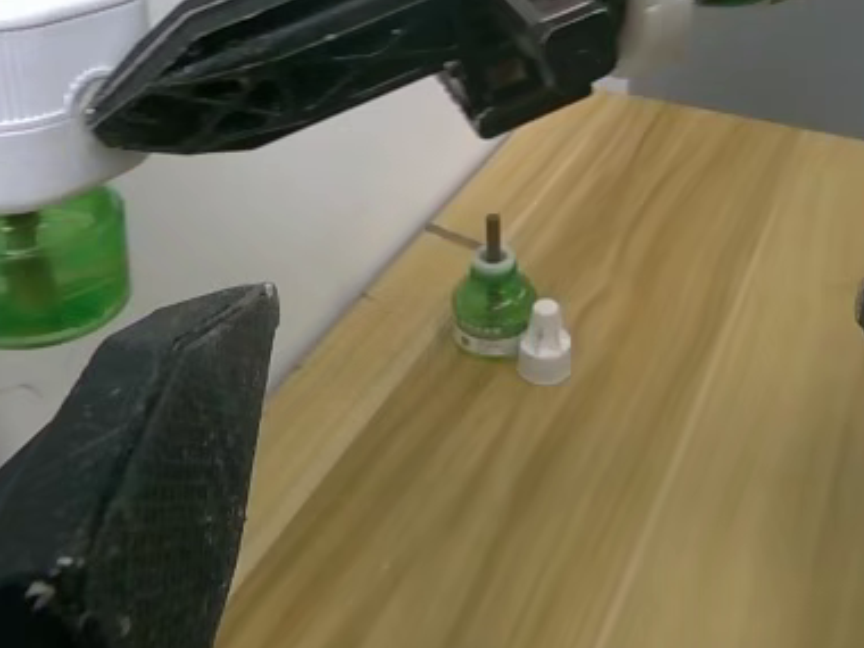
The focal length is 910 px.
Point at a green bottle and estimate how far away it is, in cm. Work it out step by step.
Location: (494, 298)
Edges: (466, 278), (532, 302)
Size in pixels = √((532 − 466)² + (302 − 278)²) = 70 px
Actual size ≈ 3.8 cm
Depth = focal length × actual size ÷ size in pixels = 910 × 3.8 ÷ 70 = 49.4 cm
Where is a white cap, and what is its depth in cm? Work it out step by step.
Location: (546, 349)
Edges: (544, 298), (544, 385)
Size in pixels = 385 − 298 = 87 px
Actual size ≈ 4.5 cm
Depth = focal length × actual size ÷ size in pixels = 910 × 4.5 ÷ 87 = 47.1 cm
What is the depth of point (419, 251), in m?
0.56
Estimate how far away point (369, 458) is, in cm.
43.9
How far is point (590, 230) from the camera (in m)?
0.57
